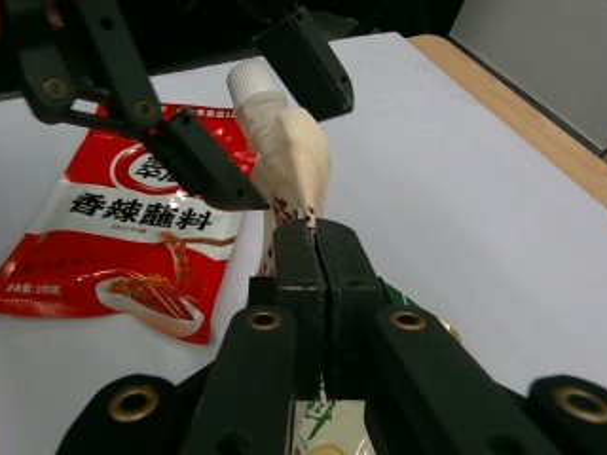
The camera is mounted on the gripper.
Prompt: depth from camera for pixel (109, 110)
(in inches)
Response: 4.7 inches

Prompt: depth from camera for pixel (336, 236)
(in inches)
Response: 3.9 inches

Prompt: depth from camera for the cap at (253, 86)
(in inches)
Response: 4.2 inches

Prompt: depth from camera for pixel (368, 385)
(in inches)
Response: 3.1 inches

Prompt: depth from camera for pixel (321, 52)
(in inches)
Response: 5.9 inches

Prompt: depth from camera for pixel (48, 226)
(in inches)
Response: 11.6 inches

